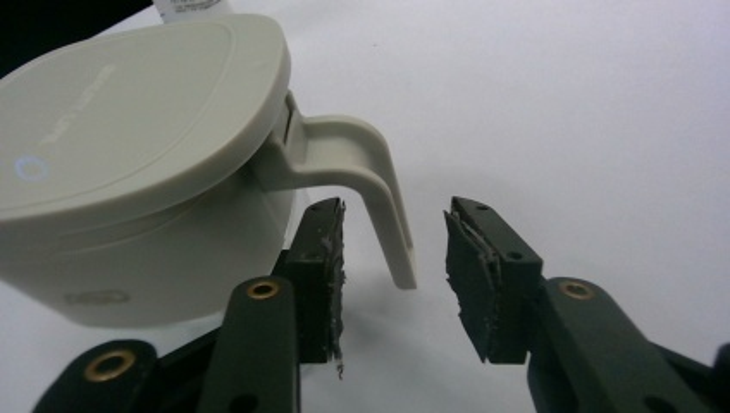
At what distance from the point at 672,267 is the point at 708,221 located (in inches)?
1.28

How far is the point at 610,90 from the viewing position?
230 mm

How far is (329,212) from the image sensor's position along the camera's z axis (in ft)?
0.320

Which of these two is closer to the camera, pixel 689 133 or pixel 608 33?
pixel 689 133

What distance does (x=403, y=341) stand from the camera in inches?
6.09

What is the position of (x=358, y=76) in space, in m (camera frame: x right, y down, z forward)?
(-0.003, -0.101, 0.288)

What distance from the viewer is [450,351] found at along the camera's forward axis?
0.149 metres

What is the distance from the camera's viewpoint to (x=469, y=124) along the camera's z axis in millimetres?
232

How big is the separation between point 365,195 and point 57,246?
0.069m

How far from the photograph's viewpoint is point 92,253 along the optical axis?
76 mm

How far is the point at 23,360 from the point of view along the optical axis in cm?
18.0

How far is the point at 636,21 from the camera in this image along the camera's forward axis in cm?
27.3

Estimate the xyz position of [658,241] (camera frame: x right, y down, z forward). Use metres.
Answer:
(0.130, 0.015, 0.163)

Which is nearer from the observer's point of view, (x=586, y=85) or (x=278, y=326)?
(x=278, y=326)

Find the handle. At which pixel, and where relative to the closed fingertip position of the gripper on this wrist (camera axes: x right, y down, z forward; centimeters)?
(379, 184), offset (-0.4, -1.5, -0.5)

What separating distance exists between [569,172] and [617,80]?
9.2cm

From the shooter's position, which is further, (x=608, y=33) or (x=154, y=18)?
(x=154, y=18)
